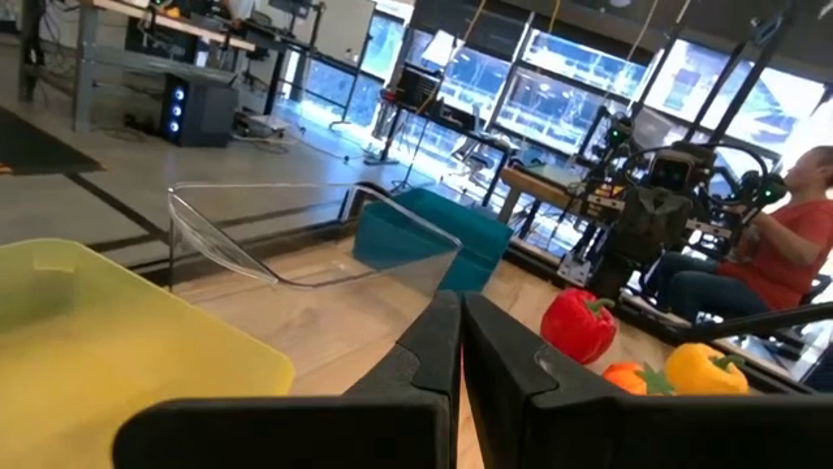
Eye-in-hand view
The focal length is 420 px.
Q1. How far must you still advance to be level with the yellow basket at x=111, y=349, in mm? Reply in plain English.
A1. The gripper's remaining advance to be level with the yellow basket at x=111, y=349 is 129 millimetres.

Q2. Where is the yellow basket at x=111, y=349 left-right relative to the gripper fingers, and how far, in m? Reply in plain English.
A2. To line the gripper up with the yellow basket at x=111, y=349, it needs to move 0.208 metres to the left.

